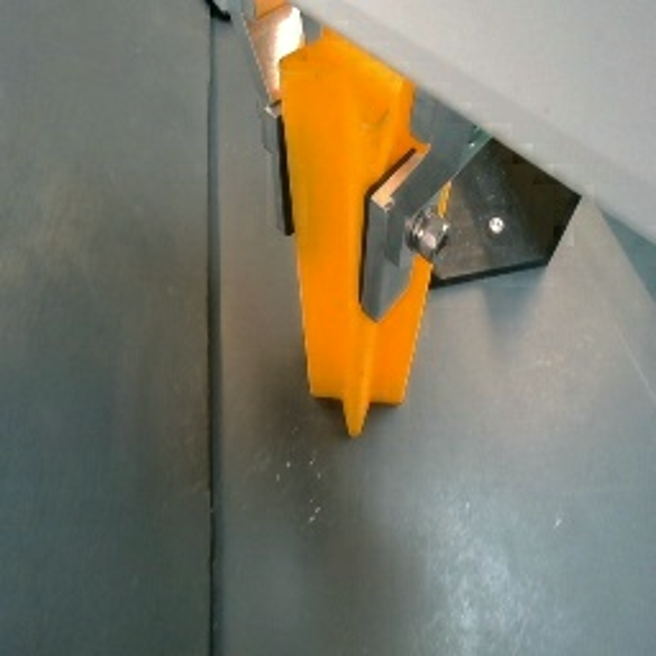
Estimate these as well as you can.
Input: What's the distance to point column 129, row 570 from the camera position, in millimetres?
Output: 164 mm
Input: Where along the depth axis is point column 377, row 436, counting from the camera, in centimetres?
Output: 22.2 cm
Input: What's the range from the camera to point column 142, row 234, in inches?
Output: 9.3 in
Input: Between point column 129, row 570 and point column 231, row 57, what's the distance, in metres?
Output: 0.353 m
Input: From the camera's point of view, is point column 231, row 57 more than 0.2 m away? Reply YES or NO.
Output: YES
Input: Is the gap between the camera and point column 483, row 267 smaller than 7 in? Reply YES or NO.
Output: NO
